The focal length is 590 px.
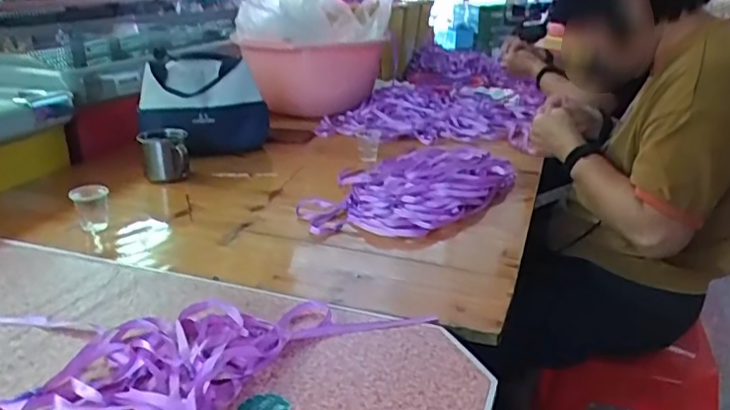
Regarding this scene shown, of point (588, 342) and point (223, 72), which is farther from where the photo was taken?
point (223, 72)

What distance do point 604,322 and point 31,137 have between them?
1.031 metres

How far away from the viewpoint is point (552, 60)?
1.316 m

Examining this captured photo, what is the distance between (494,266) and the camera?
2.407 ft

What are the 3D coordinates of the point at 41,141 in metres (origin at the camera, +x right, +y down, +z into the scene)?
(-0.595, -0.117, 1.079)

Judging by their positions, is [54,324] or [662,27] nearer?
[54,324]

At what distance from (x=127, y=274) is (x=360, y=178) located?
16.02 inches

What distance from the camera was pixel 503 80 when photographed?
5.377ft

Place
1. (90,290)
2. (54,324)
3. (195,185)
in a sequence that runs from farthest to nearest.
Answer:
(195,185) > (90,290) > (54,324)

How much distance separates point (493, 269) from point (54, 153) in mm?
856

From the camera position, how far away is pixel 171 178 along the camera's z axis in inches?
40.54

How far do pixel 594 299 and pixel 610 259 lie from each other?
85 millimetres

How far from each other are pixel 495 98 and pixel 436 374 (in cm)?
108.8

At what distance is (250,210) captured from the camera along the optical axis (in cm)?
91.6

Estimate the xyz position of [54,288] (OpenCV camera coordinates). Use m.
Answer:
(-0.359, 0.096, 0.678)

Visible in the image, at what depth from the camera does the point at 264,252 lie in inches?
30.27

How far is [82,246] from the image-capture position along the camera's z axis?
838mm

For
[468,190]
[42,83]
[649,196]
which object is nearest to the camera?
[649,196]

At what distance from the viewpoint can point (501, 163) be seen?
1014mm

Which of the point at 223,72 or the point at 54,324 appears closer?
the point at 54,324

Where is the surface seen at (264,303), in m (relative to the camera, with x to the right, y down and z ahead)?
(-0.113, 0.111, 0.664)

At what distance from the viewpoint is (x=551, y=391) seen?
44.72 inches

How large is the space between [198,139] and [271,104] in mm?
451
